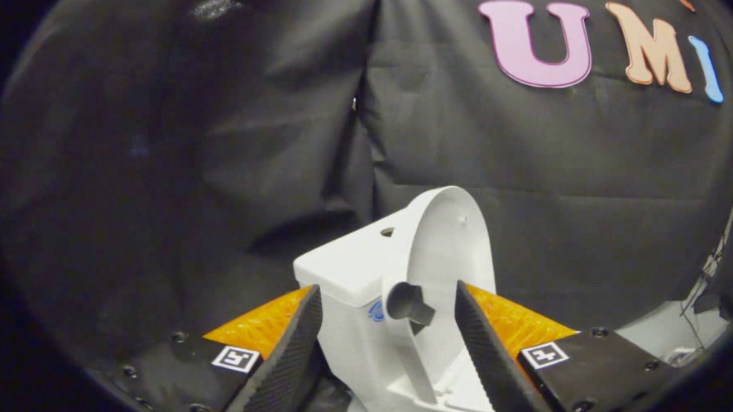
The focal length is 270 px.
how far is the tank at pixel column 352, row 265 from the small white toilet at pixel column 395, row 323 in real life 10.5 cm
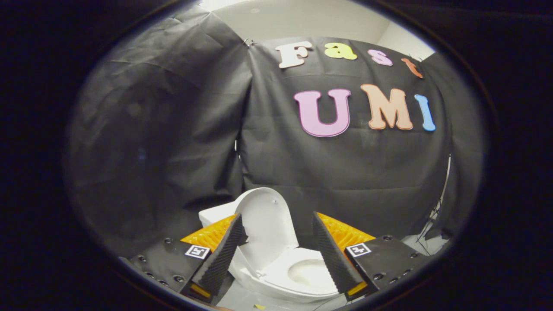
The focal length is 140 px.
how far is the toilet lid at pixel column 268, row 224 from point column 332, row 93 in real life 80.5 cm
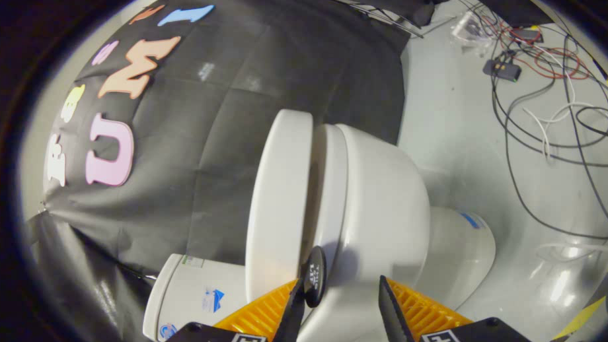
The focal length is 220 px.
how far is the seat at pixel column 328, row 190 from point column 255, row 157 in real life 55.0 cm
